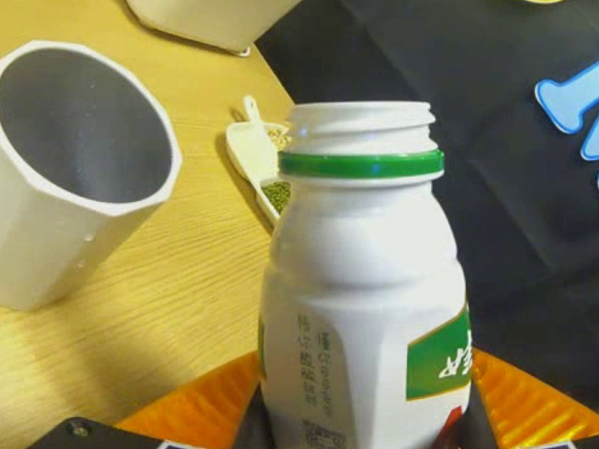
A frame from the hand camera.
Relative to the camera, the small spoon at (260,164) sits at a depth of 37.9 cm.
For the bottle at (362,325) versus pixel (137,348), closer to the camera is the bottle at (362,325).
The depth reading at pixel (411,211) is 8.5 cm.
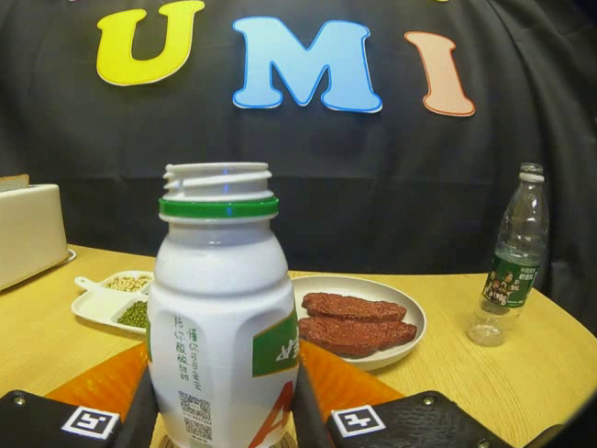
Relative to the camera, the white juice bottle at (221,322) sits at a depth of 7.7 cm.
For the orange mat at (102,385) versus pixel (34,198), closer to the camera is the orange mat at (102,385).
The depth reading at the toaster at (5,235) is 26.8 cm.
